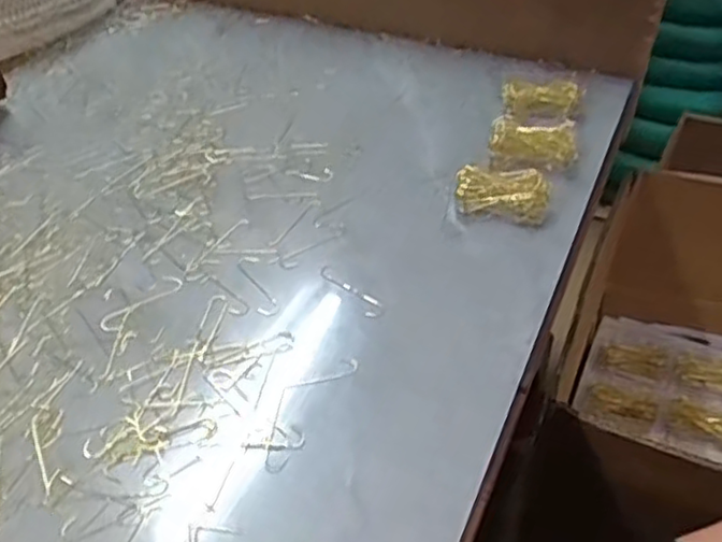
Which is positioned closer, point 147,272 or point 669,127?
point 147,272

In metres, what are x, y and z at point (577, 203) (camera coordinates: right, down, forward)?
(0.173, -0.054, 0.596)

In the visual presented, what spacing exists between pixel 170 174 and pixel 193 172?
2.0 centimetres

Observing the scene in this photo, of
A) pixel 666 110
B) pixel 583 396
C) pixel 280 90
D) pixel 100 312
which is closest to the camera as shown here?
pixel 100 312

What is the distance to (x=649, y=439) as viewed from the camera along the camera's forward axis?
2.604ft

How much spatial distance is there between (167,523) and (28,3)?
2.260 ft

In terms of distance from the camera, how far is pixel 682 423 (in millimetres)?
788

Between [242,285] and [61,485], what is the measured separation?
0.582 feet

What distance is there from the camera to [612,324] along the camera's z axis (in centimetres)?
87.7

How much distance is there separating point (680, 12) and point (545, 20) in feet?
2.433

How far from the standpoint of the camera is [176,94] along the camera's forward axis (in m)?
0.753

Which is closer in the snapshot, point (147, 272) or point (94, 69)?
point (147, 272)

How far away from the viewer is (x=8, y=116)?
71.5cm

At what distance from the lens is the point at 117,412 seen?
0.449m

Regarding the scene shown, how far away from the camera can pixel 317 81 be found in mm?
756

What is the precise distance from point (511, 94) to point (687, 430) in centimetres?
40.4

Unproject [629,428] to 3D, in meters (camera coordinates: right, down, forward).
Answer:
(0.287, 0.168, 0.797)

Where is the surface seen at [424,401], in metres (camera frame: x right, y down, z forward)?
(0.039, 0.080, 0.457)

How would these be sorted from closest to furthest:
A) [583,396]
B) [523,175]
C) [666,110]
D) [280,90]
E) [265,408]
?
[265,408] → [523,175] → [280,90] → [583,396] → [666,110]

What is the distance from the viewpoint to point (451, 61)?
2.380ft

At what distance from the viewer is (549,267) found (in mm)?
531

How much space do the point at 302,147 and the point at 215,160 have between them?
0.076 meters

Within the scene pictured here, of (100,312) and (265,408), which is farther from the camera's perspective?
(100,312)
